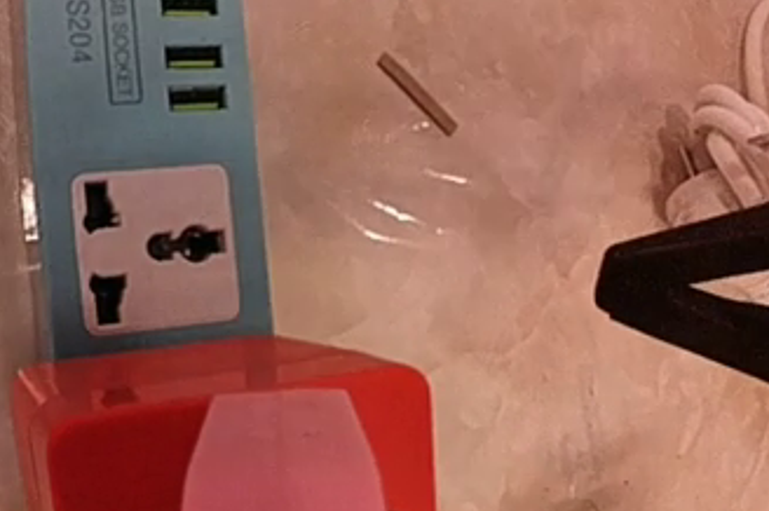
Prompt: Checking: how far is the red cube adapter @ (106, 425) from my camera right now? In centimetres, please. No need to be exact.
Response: 11 cm.

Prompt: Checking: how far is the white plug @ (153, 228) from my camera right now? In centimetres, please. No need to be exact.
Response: 17 cm.

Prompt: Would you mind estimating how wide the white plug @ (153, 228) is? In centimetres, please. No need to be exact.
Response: I'd put it at 3 cm.

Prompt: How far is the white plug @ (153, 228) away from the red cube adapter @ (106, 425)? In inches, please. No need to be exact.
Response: approx 3 in

